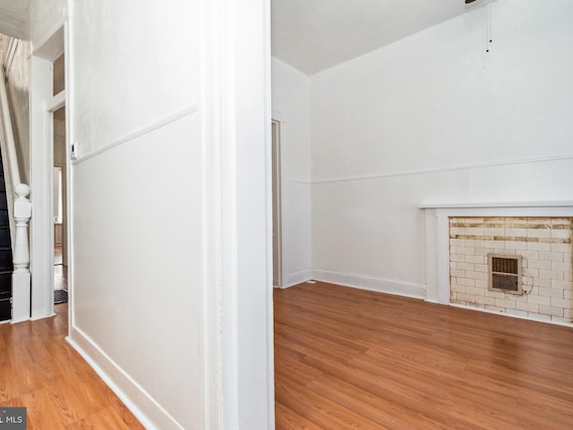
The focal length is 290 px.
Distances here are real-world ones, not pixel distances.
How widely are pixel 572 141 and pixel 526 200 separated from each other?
0.54 metres

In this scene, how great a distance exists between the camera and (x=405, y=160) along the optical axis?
315 centimetres

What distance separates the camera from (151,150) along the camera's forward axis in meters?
1.21

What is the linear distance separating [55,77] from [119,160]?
3240 mm

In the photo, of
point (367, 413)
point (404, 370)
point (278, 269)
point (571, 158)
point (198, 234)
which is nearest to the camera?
point (198, 234)

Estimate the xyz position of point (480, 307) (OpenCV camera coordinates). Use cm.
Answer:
(174, 83, 265)

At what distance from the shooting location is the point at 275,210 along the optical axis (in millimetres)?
3513

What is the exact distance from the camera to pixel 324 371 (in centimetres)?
166

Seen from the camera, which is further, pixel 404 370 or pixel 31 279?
pixel 31 279

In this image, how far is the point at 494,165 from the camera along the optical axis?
263 centimetres

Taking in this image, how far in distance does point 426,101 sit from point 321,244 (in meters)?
2.00

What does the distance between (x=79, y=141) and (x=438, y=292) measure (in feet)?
10.7

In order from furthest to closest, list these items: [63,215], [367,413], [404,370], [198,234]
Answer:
[63,215] > [404,370] > [367,413] > [198,234]

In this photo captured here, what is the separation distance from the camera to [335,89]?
144 inches

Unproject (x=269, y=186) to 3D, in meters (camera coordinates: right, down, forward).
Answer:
(-0.06, -0.10, 1.02)

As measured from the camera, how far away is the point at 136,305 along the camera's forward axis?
1.34 meters

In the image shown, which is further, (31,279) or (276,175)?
(276,175)

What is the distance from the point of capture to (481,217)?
8.67ft

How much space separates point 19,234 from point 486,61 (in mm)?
4394

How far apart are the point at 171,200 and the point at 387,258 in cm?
270

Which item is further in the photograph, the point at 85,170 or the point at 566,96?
the point at 566,96

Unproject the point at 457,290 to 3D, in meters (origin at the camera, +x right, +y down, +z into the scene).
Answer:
(1.61, 0.71, 2.77)

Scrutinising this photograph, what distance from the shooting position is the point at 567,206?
228cm
